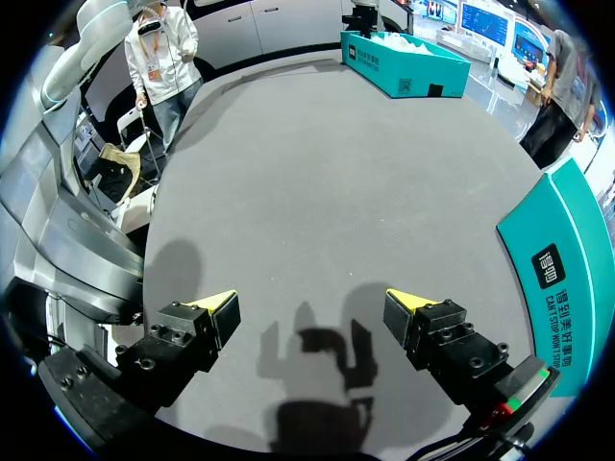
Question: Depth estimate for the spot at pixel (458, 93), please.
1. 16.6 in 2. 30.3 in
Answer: 1

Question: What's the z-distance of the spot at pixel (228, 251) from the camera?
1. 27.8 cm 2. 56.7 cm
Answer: 1

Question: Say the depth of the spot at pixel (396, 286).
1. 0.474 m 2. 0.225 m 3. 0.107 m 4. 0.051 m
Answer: 2

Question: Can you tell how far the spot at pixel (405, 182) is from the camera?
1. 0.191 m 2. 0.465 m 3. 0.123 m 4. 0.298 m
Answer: 4

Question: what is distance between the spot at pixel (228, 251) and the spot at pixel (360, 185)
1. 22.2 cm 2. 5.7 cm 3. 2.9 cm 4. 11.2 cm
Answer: 1

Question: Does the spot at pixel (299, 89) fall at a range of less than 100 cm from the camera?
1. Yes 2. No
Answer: 1

